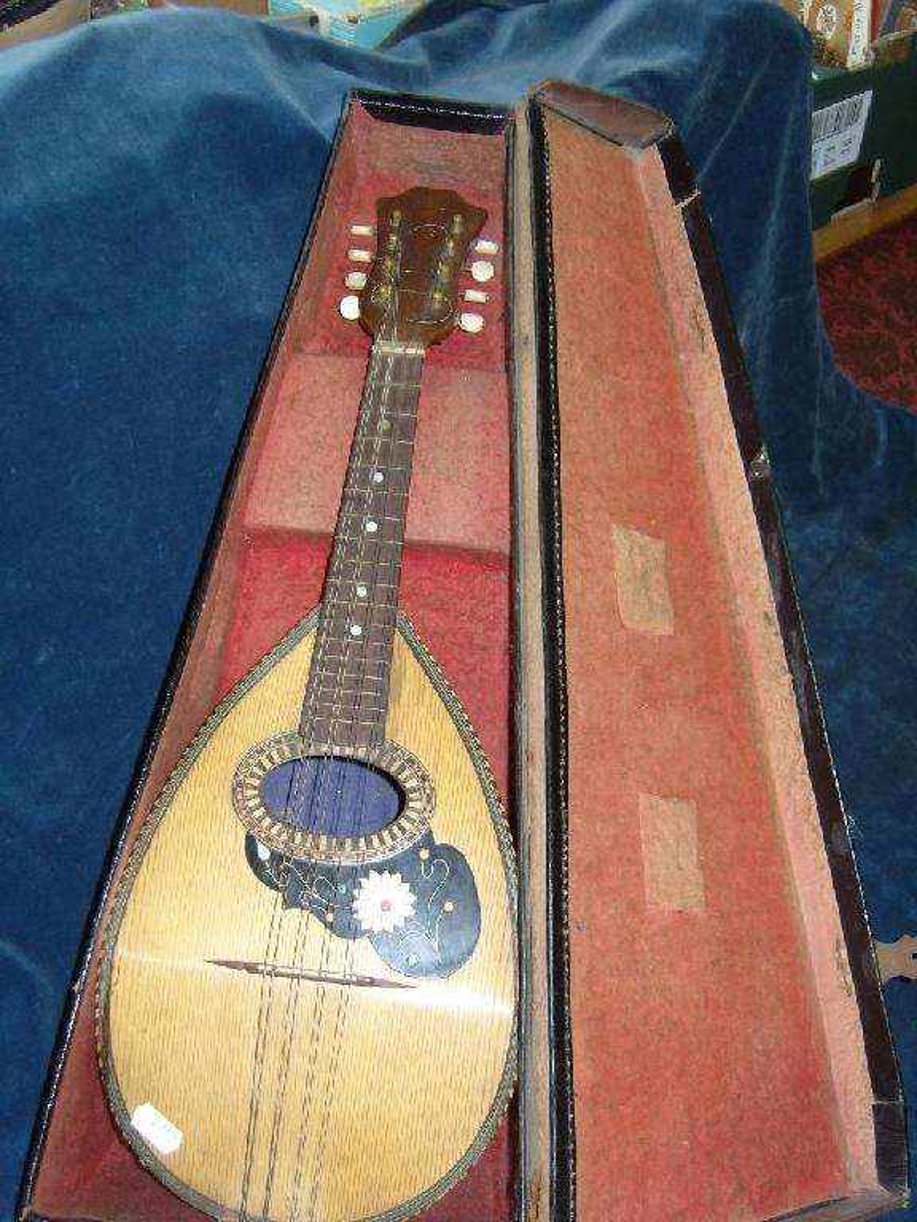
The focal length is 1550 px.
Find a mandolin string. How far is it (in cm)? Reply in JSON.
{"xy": [320, 799], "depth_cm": 75.7}
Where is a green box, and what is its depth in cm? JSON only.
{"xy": [865, 129], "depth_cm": 148.1}
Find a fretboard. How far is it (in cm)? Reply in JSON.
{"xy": [366, 562], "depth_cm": 77.4}
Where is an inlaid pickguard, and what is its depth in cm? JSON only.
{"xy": [387, 902], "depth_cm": 71.6}
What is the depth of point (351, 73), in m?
0.960
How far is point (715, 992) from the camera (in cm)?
71.6
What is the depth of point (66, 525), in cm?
83.8
